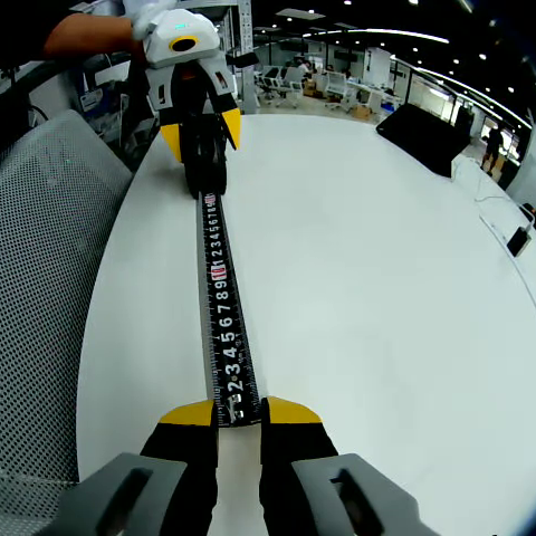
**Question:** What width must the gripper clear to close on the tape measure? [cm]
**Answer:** 2.4

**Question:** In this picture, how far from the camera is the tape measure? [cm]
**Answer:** 11.8

